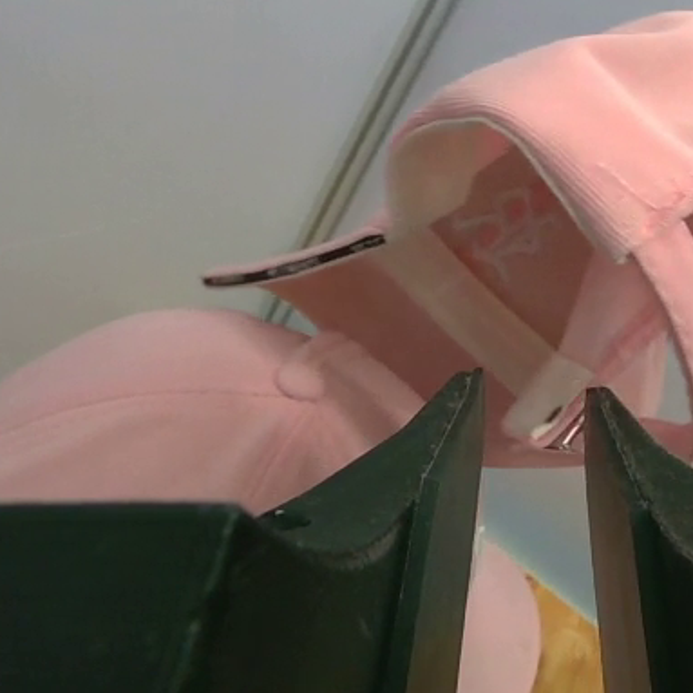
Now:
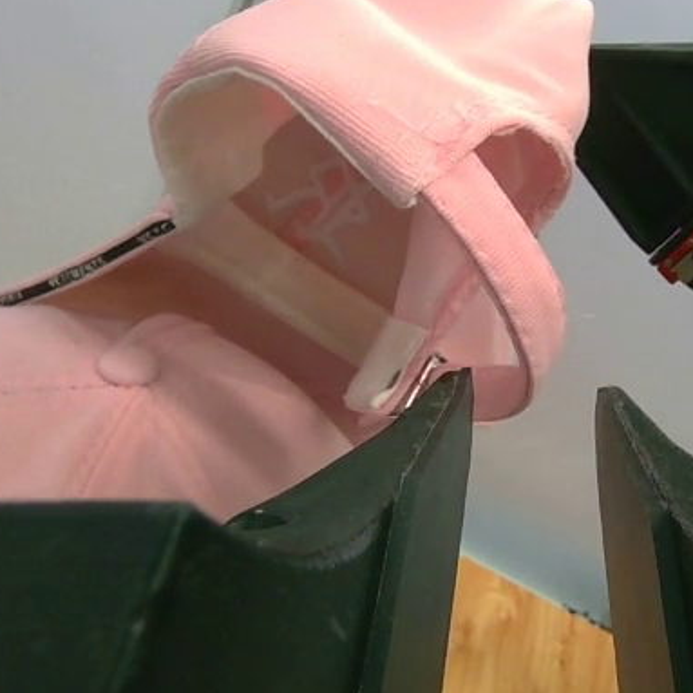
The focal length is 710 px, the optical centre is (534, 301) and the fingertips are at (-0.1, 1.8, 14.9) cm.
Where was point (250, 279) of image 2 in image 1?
[426, 292]
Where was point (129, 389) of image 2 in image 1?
[300, 403]
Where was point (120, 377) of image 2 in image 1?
[294, 389]
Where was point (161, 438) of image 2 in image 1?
[324, 453]
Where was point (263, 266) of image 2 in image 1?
[439, 281]
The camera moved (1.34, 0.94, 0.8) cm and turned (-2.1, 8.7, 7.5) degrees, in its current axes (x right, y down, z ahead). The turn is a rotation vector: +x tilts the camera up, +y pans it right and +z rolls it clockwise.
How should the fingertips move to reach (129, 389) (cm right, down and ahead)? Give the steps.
In image 1: (300, 403)
Lens distortion: too large to triangulate
Depth ≈ 18.6 cm
Right of the camera = (x - centre x) × depth / focal length = (129 - 534) × 18.6 / 710 = -10.6 cm
Down from the camera = (y - centre y) × depth / focal length = (389 - 301) × 18.6 / 710 = 2.3 cm
From the fingertips = (right, down, depth) - fingertips = (-10.6, 2.3, 18.6) - (-0.1, 1.8, 14.9) = (-10.5, 0.5, 3.7) cm
Is that point where the fingertips would close? no
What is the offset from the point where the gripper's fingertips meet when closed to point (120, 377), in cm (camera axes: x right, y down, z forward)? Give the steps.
In image 1: (294, 389)
Lens distortion: too large to triangulate
Depth ≈ 18.6 cm
Right of the camera ≈ -11.0 cm
Down from the camera ≈ 2.0 cm
From the fingertips = (right, down, depth) - fingertips = (-11.0, 2.0, 18.6) - (-0.1, 1.8, 14.9) = (-10.9, 0.2, 3.7) cm
Is that point where the fingertips would close? no
